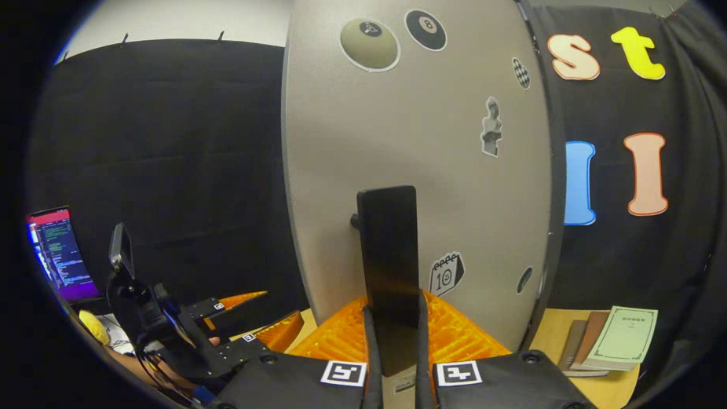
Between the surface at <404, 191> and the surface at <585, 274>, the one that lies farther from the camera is the surface at <585, 274>.
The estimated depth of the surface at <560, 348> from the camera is 35 centimeters.
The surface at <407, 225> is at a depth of 12 centimeters.
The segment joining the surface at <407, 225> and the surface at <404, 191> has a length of 2 centimeters.
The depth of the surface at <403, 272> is 12 centimeters.
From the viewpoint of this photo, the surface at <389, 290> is 12 centimeters away.
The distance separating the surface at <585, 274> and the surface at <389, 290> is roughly 85 centimeters.
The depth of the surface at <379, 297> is 12 centimeters.
